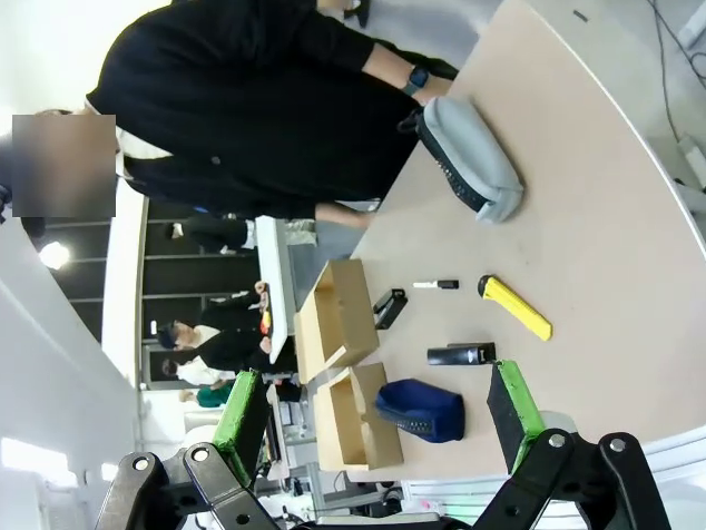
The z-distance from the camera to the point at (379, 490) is 2.34 m.
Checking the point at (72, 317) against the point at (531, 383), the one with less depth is the point at (531, 383).
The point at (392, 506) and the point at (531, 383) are 2.40 m apart.
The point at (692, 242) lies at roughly 0.29 m from the camera.
